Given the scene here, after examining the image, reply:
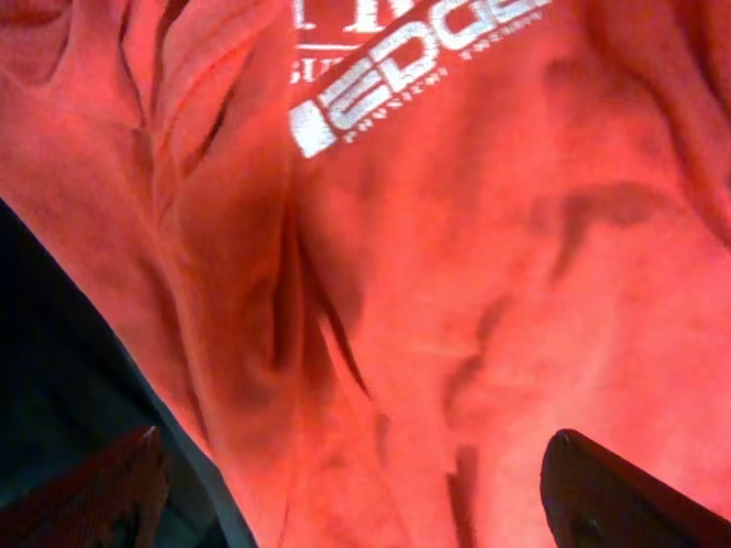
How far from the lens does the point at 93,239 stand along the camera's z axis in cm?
13.4

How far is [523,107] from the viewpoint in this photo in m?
0.154

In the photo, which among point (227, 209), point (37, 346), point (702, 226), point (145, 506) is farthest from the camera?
point (702, 226)

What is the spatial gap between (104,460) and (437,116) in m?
0.120

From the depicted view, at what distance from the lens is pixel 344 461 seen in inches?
5.66

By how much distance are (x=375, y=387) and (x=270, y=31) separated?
10.0 cm

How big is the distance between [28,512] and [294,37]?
0.345ft

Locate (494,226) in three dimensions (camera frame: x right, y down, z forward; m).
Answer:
(0.039, -0.014, 0.150)

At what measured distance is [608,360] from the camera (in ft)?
0.518

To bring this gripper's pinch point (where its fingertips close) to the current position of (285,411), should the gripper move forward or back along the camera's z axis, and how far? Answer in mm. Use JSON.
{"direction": "forward", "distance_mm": 33}

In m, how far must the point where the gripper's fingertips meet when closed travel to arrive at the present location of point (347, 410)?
0.053

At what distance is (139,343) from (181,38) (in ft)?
0.272

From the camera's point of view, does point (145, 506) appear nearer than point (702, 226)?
Yes

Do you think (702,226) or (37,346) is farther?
(702,226)

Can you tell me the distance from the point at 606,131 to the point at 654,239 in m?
0.038

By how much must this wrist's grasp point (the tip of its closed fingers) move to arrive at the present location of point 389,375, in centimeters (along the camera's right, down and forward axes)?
(1.0, -0.4, 5.4)

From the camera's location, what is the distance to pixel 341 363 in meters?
0.148

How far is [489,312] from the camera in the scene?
0.151 meters

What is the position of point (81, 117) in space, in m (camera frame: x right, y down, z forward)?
(-0.072, -0.040, 0.123)

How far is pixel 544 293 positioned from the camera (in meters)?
0.153

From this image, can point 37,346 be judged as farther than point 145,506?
Yes

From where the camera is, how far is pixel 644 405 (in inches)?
6.32

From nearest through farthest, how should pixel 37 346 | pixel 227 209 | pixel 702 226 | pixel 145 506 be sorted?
pixel 145 506, pixel 227 209, pixel 37 346, pixel 702 226

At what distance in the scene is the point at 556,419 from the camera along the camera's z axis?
155 millimetres

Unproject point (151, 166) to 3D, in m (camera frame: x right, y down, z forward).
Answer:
(-0.055, -0.028, 0.126)

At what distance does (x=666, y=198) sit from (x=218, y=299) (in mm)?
141

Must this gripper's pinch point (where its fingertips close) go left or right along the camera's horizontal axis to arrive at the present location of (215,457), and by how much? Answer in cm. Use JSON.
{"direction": "left", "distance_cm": 3.6}
